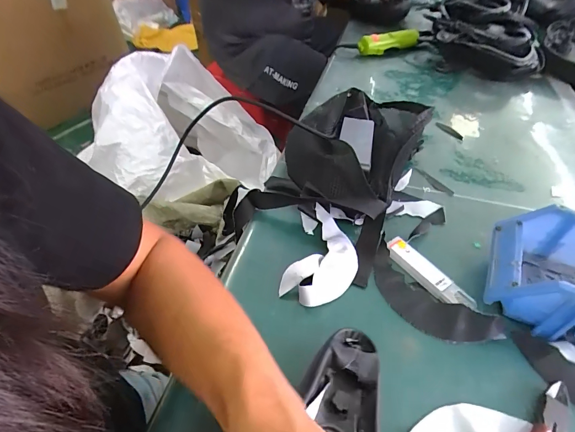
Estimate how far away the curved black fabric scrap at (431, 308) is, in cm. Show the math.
Edge pixels: (377, 250), (503, 338)
Physical span: about 16.3 cm
Span in pixels = sqrt((503 - 377)^2 + (338 - 250)^2) = 154 px
Focal length: about 340 px
Depth = focal length * physical span / span in pixels = 340 * 16.3 / 154 = 36.0 cm
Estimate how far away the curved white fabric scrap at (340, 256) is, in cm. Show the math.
Edge pixels: (321, 206), (279, 296)
Physical span: about 11.3 cm
Span in pixels = sqrt((321 - 279)^2 + (296 - 206)^2) = 99 px
Depth = focal length * physical span / span in pixels = 340 * 11.3 / 99 = 38.8 cm
